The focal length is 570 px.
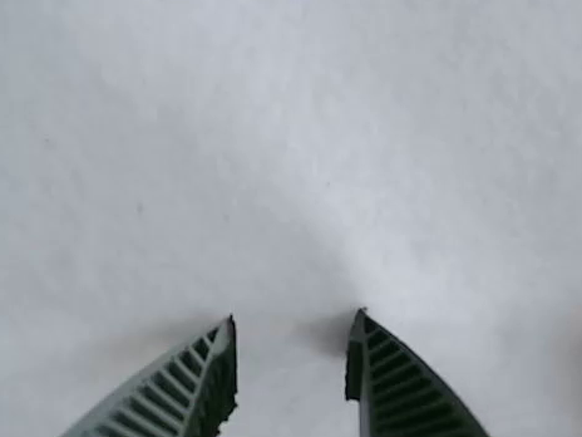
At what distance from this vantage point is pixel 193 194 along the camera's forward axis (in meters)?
0.121

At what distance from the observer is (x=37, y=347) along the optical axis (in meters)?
0.126

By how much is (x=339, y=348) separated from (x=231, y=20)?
7.3 cm

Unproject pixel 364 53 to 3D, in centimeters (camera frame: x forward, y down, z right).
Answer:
(11.7, -3.4, 1.5)

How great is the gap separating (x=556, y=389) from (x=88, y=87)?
0.396 feet

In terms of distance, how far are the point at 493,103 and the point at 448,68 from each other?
0.47 inches

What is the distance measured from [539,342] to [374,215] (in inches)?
1.81

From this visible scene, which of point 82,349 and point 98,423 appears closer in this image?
point 98,423

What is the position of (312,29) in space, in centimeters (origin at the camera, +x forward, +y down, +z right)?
(11.7, -3.8, 0.4)

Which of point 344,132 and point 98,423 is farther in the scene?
point 344,132

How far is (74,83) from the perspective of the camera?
0.118 metres

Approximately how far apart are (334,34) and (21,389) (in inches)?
4.14

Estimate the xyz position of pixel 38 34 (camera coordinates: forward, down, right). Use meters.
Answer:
(0.117, -0.038, -0.052)

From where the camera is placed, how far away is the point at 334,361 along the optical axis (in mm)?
126

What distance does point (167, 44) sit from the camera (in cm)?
11.7

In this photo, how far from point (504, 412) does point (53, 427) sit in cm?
10.3

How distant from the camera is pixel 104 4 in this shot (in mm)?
116

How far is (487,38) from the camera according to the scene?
0.117 m

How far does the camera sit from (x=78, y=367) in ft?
0.416

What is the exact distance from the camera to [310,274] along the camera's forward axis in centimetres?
12.4

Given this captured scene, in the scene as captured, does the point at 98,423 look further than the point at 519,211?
No
